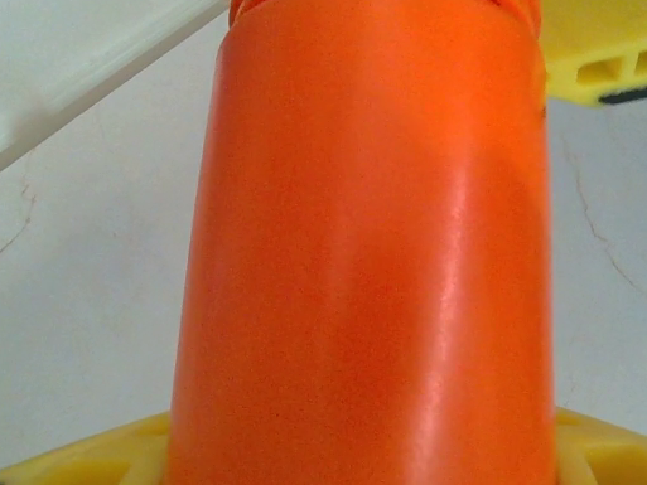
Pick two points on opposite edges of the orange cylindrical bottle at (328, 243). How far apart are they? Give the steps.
Real span ≈ 4.8 cm
Endpoints: (192, 243), (547, 243)
Span in pixels = 547 - 192 = 355 px
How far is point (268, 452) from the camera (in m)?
0.052
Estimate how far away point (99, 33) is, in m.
0.426
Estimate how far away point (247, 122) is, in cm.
6.2
